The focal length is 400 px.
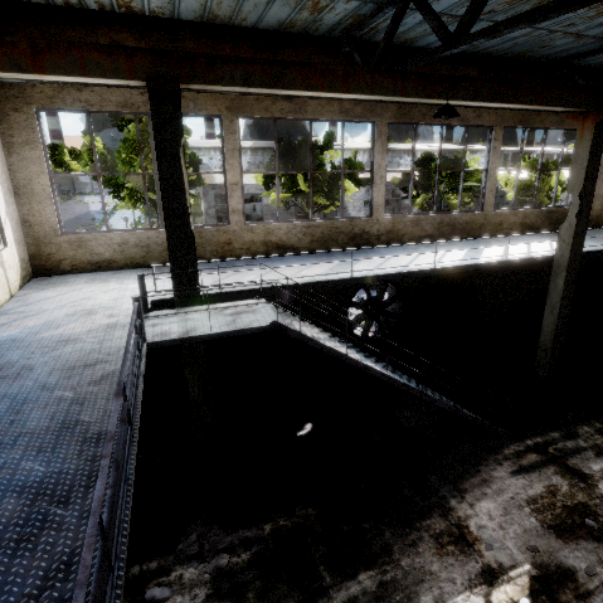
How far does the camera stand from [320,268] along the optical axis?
32.5 ft

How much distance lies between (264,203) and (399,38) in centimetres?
2292

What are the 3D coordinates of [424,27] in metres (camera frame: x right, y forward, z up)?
(2.85, 8.82, 6.33)

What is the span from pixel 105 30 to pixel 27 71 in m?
3.42

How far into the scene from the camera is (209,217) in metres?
31.1

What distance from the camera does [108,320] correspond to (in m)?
7.11

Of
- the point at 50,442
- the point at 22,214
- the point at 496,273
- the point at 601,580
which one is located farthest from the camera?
the point at 496,273

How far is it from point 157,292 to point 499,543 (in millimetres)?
7906

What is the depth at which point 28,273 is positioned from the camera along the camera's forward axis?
30.6ft

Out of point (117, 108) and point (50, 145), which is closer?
point (117, 108)

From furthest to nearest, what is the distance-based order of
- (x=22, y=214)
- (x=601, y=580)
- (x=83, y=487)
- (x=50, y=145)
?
(x=50, y=145)
(x=22, y=214)
(x=601, y=580)
(x=83, y=487)

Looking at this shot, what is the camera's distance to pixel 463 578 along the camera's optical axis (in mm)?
6735

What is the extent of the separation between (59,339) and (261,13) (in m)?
7.36

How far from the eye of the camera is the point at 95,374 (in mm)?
5412

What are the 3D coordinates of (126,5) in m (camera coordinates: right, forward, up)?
(-3.42, 8.05, 5.87)

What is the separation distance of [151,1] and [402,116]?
6.47 metres

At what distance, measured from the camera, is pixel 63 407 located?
4751 mm

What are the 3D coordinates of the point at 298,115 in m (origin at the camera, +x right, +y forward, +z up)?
(-0.03, 10.05, 4.75)

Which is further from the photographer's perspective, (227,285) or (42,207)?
(42,207)

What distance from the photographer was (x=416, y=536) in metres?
7.51

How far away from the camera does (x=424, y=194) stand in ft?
97.8

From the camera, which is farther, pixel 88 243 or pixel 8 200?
pixel 88 243

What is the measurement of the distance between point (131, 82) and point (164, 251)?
4414 millimetres
